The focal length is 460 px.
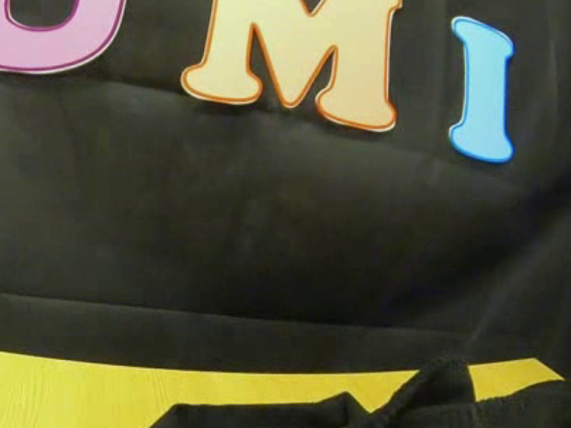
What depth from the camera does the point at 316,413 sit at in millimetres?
388

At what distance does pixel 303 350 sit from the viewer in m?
0.721

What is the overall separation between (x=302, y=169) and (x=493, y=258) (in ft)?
1.570

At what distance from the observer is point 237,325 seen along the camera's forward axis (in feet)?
2.154

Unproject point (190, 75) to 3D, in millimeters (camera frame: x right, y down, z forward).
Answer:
(-114, -206, 554)

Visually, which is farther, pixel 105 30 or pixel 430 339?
pixel 430 339

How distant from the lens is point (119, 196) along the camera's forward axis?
543 millimetres

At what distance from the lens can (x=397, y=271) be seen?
75.3 centimetres

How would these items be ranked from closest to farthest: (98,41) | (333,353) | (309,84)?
(98,41) < (309,84) < (333,353)

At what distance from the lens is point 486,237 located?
81.4 centimetres

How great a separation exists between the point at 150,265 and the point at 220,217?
0.396ft

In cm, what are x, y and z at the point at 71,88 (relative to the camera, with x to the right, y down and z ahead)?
(-25.4, -18.3, 49.1)

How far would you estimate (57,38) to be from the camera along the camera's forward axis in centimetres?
47.3

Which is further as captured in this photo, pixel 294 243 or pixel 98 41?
pixel 294 243

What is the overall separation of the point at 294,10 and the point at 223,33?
0.123 meters

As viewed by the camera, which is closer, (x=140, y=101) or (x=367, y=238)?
(x=140, y=101)

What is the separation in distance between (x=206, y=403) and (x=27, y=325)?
319 millimetres

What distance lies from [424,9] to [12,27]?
64.4 centimetres

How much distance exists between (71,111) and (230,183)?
0.236m

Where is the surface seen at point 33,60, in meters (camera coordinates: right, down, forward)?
(-0.298, -0.228, 0.467)

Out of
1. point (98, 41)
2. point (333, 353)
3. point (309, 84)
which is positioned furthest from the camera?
point (333, 353)

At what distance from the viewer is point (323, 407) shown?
0.395 metres

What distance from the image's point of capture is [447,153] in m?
0.740
